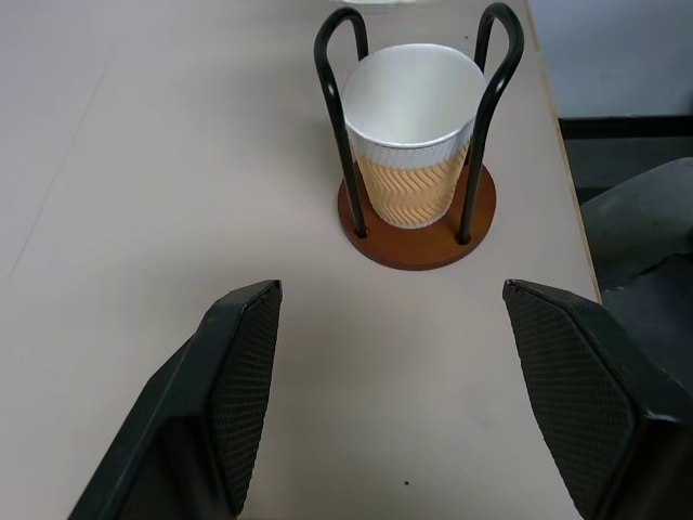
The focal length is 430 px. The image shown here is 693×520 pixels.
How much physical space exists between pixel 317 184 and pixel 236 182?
0.205 feet

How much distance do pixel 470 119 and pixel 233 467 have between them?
0.18 m

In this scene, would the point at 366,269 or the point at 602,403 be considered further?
the point at 366,269

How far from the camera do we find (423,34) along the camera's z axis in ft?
1.21

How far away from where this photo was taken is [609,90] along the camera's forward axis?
890mm

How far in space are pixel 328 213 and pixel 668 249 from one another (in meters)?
0.36

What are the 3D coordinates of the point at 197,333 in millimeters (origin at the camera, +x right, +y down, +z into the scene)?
(-25, 12, 73)

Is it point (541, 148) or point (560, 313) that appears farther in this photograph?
point (541, 148)

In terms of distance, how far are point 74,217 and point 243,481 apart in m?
0.33

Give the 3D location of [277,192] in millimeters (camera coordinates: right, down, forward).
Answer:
(-50, -51, 311)

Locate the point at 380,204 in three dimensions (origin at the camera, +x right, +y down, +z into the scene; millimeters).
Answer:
(20, -34, 253)

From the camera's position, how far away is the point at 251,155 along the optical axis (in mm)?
330

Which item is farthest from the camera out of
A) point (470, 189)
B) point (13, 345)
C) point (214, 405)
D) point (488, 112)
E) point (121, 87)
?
point (121, 87)

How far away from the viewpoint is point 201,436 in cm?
6.1

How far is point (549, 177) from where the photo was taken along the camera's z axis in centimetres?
29.1

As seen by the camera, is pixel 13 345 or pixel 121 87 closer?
pixel 13 345

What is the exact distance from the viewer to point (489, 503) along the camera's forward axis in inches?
7.91

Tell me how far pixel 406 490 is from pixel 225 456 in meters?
0.18

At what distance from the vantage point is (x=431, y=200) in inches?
9.45

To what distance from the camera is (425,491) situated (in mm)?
211

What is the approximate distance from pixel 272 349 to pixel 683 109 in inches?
45.57

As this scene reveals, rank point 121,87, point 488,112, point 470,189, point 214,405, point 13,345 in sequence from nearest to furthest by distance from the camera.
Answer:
point 214,405
point 488,112
point 470,189
point 13,345
point 121,87

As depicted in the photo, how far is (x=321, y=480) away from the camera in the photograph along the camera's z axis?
214 mm
